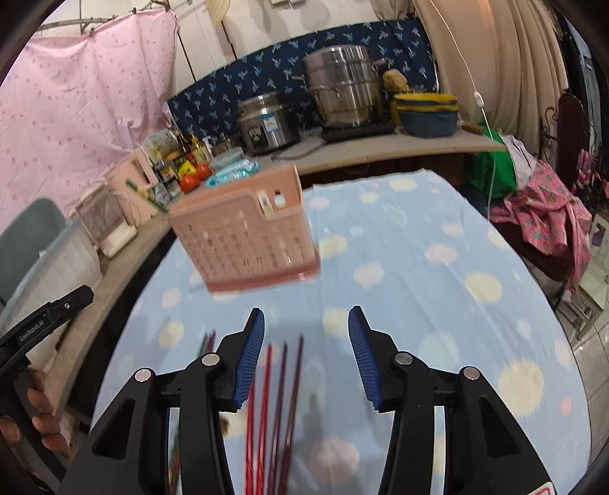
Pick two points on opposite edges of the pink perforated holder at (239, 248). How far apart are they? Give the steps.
True span ≈ 15.7 cm
Edge pixels: (230, 183), (257, 286)
Span in the image = √((257 − 230)² + (286 − 183)²) = 106 px
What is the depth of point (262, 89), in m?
0.97
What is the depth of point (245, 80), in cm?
93.3
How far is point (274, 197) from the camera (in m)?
0.33
